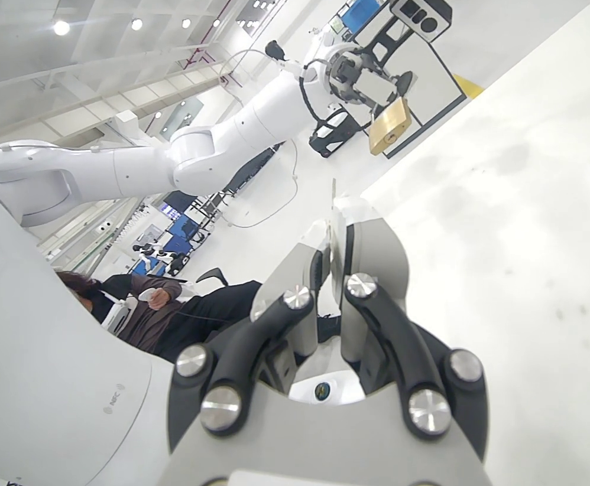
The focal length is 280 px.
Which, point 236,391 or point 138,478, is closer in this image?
point 236,391

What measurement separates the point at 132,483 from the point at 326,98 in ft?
1.912

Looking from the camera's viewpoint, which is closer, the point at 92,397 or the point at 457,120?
the point at 92,397

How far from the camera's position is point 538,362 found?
218mm

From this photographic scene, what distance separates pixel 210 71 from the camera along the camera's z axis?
18.967 ft

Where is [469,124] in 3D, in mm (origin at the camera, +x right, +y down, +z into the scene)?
(324, -220, 482)

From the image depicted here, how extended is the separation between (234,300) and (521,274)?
3.848ft

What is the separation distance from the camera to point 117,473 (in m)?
0.389

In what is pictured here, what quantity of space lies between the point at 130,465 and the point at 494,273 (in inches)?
20.45

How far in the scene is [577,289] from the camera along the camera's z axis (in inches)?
8.65

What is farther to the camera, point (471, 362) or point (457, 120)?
point (457, 120)

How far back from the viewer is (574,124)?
0.994 ft

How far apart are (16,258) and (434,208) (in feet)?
1.898

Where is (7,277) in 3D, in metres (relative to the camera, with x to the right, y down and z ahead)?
(-0.340, 0.041, 0.336)

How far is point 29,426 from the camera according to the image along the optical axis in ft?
1.095

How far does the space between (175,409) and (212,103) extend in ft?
21.372

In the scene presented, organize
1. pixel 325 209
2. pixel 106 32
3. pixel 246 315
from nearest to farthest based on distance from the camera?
pixel 246 315 < pixel 325 209 < pixel 106 32

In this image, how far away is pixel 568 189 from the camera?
27.0 centimetres

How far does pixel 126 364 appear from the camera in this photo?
445mm

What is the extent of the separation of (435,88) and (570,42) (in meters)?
1.920

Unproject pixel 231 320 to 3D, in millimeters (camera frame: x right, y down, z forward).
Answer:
(-274, 334, 1298)

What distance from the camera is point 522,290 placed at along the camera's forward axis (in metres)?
0.259

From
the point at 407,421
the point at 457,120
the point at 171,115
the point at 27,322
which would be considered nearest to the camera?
the point at 407,421
